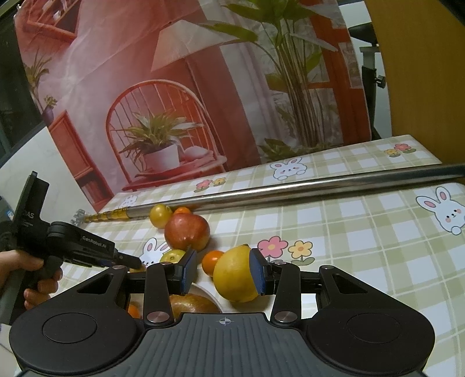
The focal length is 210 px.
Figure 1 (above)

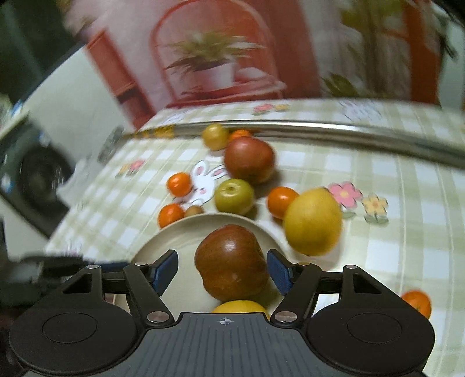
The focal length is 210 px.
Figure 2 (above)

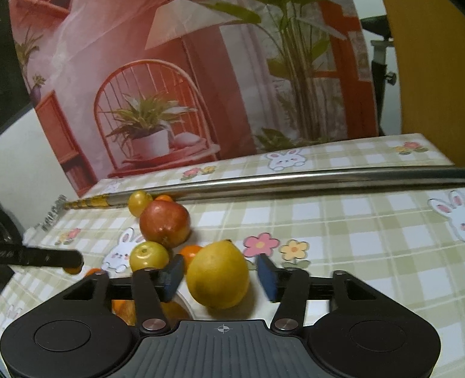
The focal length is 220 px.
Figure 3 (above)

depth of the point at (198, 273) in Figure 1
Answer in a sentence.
Relative to the camera, the point at (198, 273) in Figure 1 sits at a depth of 28.9 centimeters.

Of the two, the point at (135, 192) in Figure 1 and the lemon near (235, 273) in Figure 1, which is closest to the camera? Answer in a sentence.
Looking at the point at (135, 192) in Figure 1 and the lemon near (235, 273) in Figure 1, the camera sits closer to the lemon near (235, 273) in Figure 1.

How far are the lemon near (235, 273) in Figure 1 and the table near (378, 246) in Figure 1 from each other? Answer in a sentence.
The straight-line distance between the lemon near (235, 273) in Figure 1 and the table near (378, 246) in Figure 1 is 17.2 centimeters.

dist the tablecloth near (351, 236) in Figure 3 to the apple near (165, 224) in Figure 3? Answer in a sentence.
The vector from the tablecloth near (351, 236) in Figure 3 to the apple near (165, 224) in Figure 3 has a length of 21.5 centimeters.

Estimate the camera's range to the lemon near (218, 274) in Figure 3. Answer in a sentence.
The distance between the lens and the lemon near (218, 274) in Figure 3 is 16.9 centimeters.

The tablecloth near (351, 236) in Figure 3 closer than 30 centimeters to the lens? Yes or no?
yes

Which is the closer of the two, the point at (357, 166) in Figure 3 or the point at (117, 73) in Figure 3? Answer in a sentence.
Of the two, the point at (357, 166) in Figure 3 and the point at (117, 73) in Figure 3, the one nearest the camera is the point at (357, 166) in Figure 3.

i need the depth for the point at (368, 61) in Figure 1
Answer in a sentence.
Measured from the camera, the point at (368, 61) in Figure 1 is 57.3 centimeters away.

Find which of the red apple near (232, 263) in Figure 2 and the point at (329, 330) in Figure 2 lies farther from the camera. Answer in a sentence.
From the camera's viewpoint, the farther of the red apple near (232, 263) in Figure 2 and the point at (329, 330) in Figure 2 is the red apple near (232, 263) in Figure 2.

